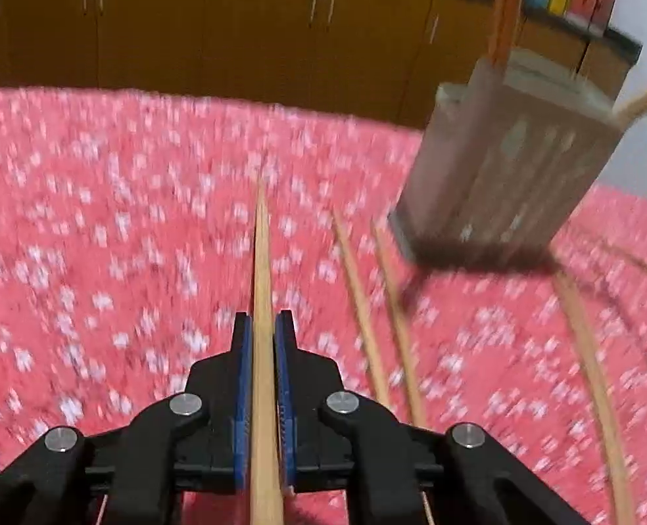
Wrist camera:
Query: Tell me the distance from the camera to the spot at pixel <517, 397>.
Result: About 22.1 centimeters.
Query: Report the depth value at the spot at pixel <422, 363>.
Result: About 22.4 centimeters.
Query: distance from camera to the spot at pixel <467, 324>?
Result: About 25.1 centimeters.
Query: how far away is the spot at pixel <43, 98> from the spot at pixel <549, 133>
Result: About 43.2 centimeters.
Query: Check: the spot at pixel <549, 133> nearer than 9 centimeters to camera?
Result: No.
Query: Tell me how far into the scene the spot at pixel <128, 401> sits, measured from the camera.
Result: About 16.6 centimeters.
